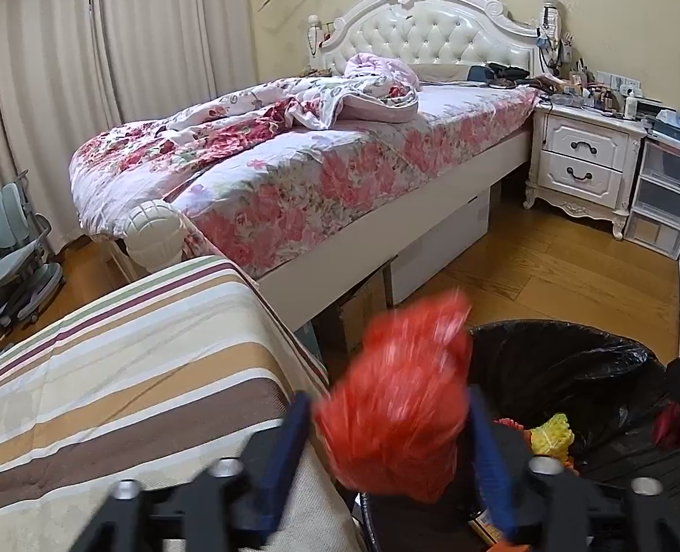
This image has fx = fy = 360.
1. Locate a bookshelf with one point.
not in the image
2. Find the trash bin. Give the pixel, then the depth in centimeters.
(600,351), 24.1 cm
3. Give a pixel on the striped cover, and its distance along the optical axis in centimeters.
(106,378), 19.9 cm
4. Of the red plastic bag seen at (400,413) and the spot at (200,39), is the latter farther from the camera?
yes
